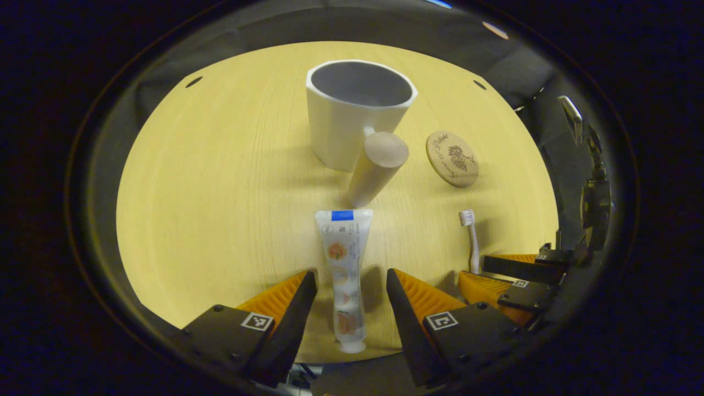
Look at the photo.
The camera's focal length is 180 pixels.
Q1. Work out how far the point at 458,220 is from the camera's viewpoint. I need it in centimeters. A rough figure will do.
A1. 19 centimeters

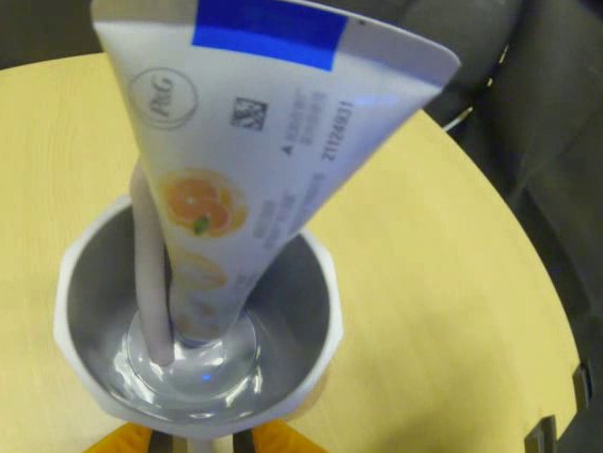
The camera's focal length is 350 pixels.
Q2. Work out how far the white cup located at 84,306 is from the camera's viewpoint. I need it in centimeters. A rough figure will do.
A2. 8 centimeters

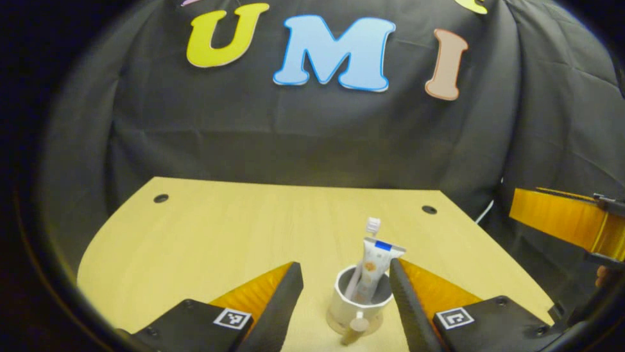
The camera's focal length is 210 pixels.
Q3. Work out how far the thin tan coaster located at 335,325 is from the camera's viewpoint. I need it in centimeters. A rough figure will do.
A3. 25 centimeters

